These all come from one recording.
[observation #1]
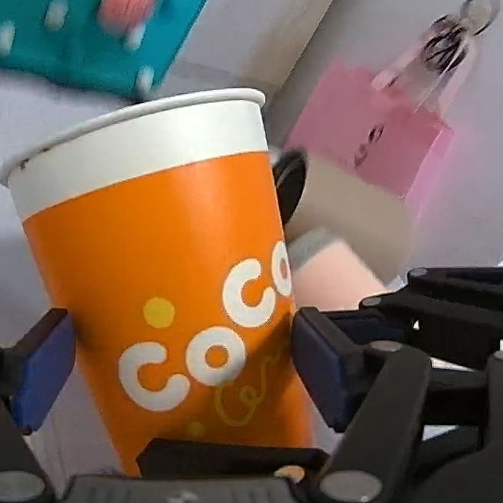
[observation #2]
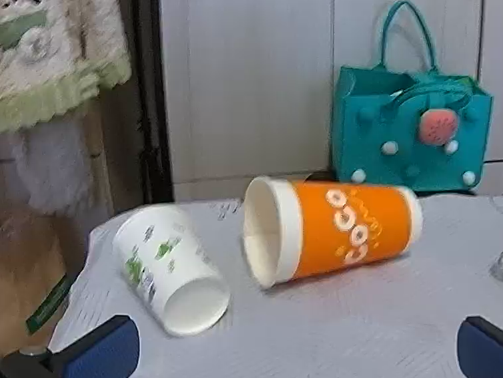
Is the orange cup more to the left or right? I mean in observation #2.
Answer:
right
